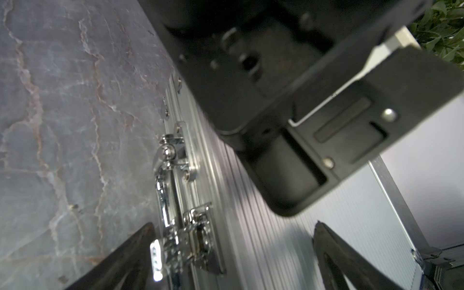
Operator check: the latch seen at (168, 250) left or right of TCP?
left
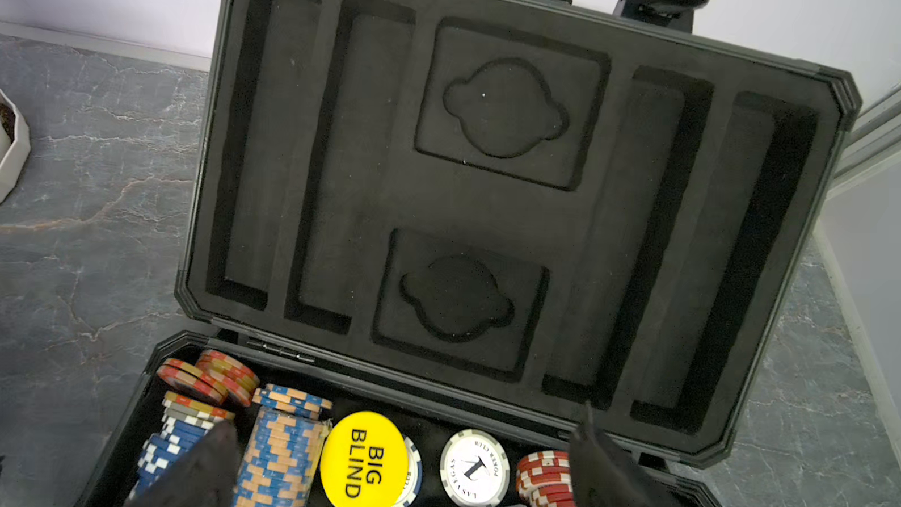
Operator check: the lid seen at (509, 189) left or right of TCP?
right
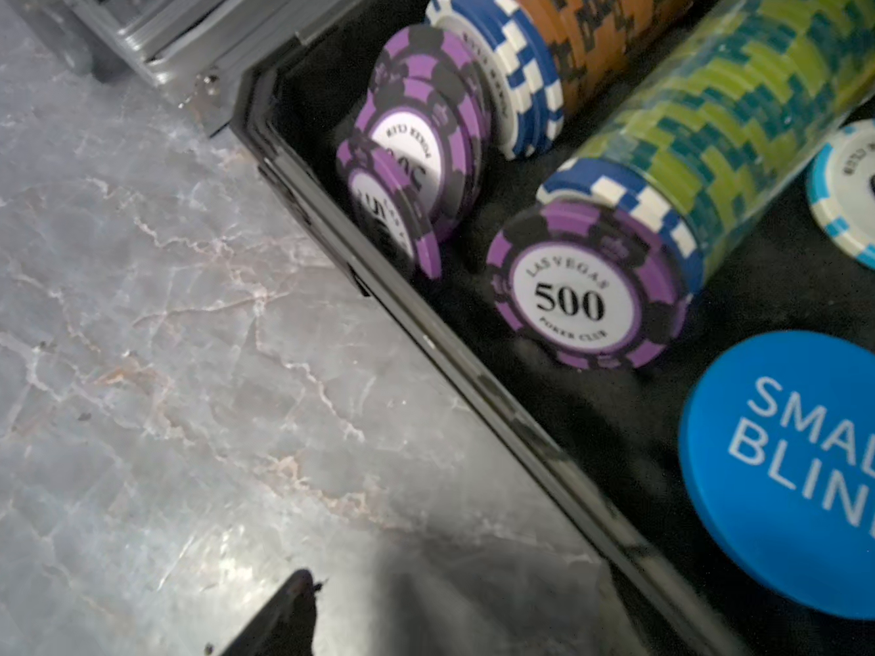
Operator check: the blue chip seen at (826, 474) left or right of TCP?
right
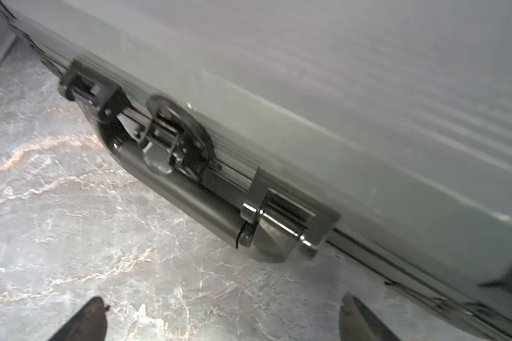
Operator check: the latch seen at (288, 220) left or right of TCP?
right
